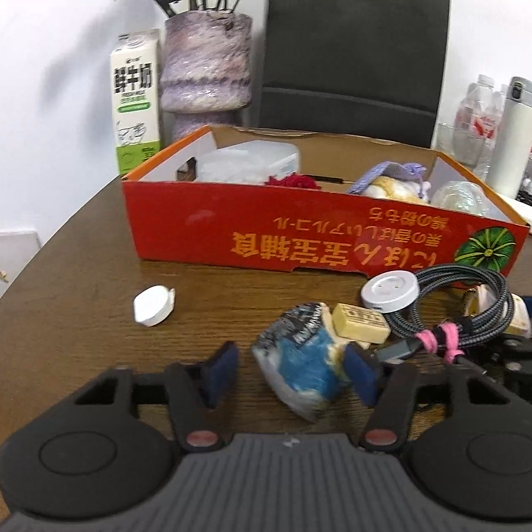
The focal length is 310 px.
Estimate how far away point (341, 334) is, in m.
0.162
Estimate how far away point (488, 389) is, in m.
0.075
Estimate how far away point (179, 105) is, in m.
0.342
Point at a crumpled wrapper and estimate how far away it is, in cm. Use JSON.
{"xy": [302, 368], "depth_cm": 13.6}
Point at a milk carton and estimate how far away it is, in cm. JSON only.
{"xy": [135, 98], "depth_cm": 34.9}
